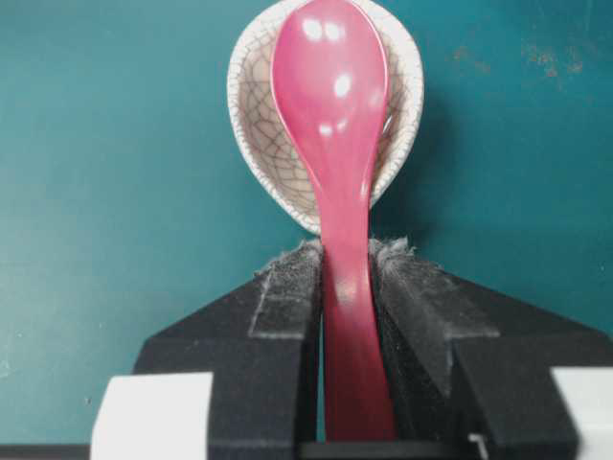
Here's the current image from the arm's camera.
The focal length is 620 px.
distance camera the spoon at x=334, y=143 Answer: The camera's distance to the spoon at x=334, y=143 comes out to 7.6 inches.
Now find how far the teal counter at x=106, y=220 is from the spoon at x=334, y=143. Answer: The spoon at x=334, y=143 and the teal counter at x=106, y=220 sit about 3.3 inches from each other.
Looking at this photo, what's the depth of the teal counter at x=106, y=220? Answer: The range from the camera to the teal counter at x=106, y=220 is 8.4 inches.
So how far away from us is point x=51, y=353 in this picture? Answer: The camera's distance to point x=51, y=353 comes out to 7.6 inches.
More than 19 inches between the camera and the small speckled dish at x=250, y=125? True or false? Answer: False.
